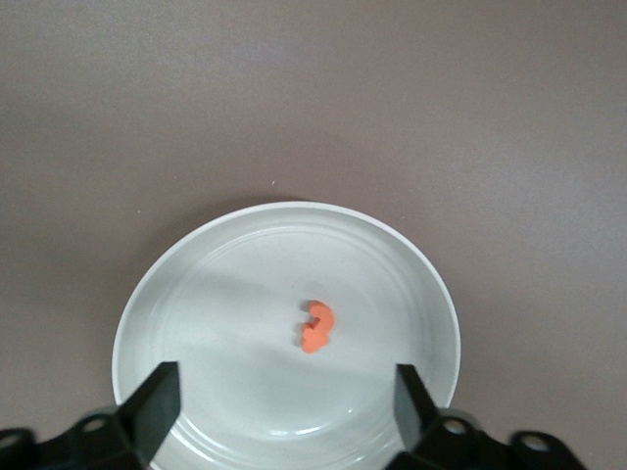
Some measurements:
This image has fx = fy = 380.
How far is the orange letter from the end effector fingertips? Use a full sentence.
The gap between the jaw tips and the orange letter is about 66 mm.
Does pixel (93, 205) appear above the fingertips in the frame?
Yes.
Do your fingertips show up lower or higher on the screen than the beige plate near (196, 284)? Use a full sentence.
In the camera image, the fingertips appear lower than the beige plate near (196, 284).
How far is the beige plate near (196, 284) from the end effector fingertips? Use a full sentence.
The gap between the jaw tips and the beige plate is about 84 mm.
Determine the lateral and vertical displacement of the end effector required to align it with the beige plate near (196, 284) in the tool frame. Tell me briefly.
Shift 57 mm to the left and 26 mm up.
